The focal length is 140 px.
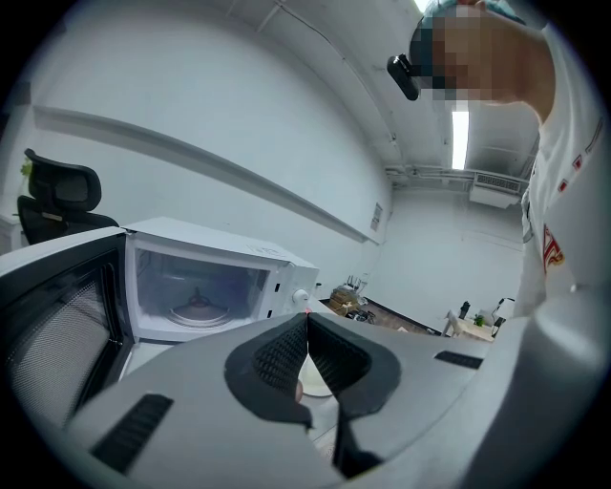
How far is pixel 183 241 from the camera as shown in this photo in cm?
21.1

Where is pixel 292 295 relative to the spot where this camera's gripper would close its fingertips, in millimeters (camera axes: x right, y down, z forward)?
(-41, 76, 237)

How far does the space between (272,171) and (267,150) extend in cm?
19.8

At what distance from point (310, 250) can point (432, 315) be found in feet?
9.518

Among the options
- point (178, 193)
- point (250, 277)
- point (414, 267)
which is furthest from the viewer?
point (414, 267)

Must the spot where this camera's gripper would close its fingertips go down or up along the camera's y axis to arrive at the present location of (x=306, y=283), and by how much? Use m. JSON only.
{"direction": "down", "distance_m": 0.049}

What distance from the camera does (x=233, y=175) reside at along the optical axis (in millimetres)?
1144

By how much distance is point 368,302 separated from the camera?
10.307 ft

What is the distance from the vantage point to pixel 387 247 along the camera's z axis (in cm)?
316.1

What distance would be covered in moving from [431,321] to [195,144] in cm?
436.4

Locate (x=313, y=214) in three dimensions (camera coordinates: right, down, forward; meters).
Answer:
(0.102, -0.388, 1.862)

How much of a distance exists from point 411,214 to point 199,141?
3830 millimetres

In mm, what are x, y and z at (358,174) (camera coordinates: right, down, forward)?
(834, -1105, 2079)

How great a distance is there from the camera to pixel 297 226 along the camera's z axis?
5.727 feet

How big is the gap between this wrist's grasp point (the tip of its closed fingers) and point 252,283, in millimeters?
344

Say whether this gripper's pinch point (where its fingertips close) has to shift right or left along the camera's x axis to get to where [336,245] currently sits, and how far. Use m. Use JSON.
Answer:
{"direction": "right", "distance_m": 0.491}

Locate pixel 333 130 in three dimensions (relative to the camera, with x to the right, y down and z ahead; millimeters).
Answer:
(358, -1465, 1556)

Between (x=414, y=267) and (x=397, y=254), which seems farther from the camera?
(x=397, y=254)

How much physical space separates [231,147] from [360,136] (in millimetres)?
2011

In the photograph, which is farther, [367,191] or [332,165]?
[367,191]

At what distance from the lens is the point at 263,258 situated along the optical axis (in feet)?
1.031

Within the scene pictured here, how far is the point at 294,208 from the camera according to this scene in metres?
1.659

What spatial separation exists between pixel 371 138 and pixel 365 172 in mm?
663

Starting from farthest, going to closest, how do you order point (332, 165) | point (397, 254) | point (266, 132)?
point (397, 254) → point (332, 165) → point (266, 132)

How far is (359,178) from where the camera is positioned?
6.929ft

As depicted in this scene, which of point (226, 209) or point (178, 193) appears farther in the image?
point (226, 209)

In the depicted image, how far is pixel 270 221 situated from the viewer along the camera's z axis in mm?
1500
